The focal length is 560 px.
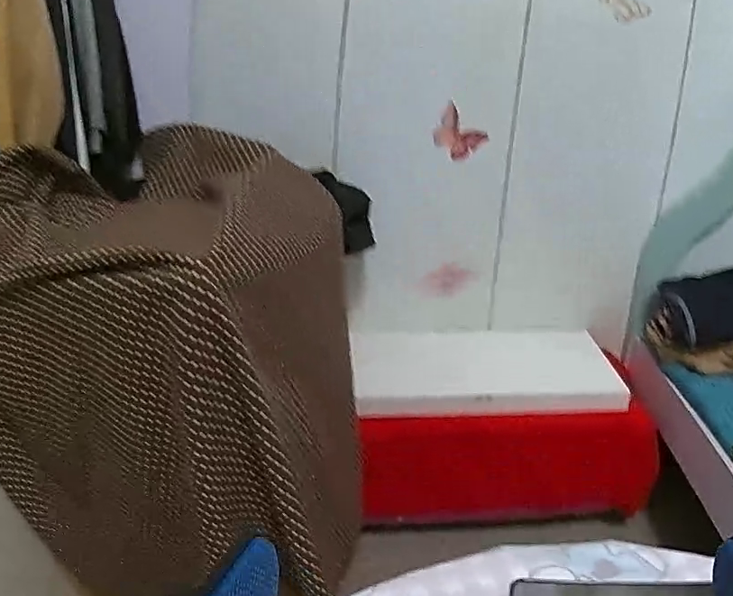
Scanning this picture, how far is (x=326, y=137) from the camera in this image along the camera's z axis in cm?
123.0

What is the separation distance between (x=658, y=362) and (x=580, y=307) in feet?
0.853

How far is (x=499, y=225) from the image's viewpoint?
128.8 centimetres

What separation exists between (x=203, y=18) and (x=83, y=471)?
0.960 m

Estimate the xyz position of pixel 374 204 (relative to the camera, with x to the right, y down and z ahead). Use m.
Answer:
(0.014, -0.218, 1.285)

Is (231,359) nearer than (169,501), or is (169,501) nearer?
(231,359)

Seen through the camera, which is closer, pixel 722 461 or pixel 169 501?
pixel 169 501

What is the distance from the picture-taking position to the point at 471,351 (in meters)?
1.287

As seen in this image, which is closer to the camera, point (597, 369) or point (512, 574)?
point (512, 574)

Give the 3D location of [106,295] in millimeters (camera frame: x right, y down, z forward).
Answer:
(-287, -12, 563)

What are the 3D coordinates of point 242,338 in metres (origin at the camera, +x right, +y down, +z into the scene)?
(-0.133, 0.040, 0.581)

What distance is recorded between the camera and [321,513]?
29.39 inches

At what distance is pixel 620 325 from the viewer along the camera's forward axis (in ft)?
4.464

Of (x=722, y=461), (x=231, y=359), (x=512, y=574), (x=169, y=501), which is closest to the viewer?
(x=512, y=574)

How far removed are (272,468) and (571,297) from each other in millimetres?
990

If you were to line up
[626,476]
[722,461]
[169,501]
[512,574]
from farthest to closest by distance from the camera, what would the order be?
1. [626,476]
2. [722,461]
3. [169,501]
4. [512,574]

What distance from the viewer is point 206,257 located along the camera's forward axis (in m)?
0.568

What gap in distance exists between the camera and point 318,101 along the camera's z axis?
3.929 feet

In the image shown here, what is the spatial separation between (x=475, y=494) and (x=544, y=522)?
0.769 ft

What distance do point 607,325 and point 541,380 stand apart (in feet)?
1.159

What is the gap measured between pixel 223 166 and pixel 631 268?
1.002 metres

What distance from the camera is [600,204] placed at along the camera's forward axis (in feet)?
4.091

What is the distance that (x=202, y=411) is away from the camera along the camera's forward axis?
1.895 feet
